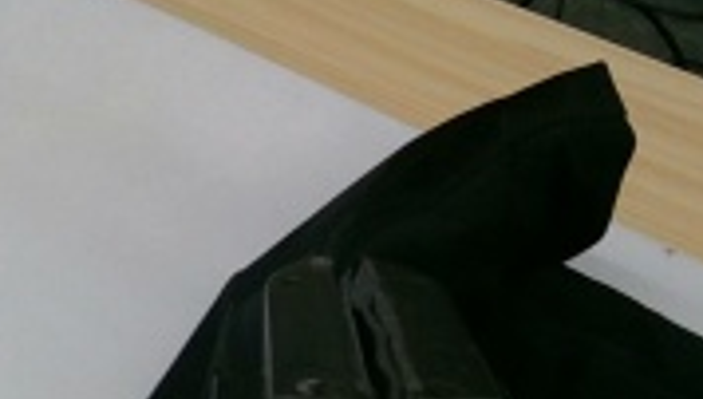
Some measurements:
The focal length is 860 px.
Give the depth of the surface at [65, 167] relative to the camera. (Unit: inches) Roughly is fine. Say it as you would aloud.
ten inches
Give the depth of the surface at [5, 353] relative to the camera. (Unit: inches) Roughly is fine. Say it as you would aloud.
eight inches
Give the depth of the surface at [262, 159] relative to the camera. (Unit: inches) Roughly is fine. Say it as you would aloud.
ten inches
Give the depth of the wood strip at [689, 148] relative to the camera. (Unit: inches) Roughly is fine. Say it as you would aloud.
twelve inches
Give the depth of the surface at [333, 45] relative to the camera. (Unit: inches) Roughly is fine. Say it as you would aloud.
thirteen inches
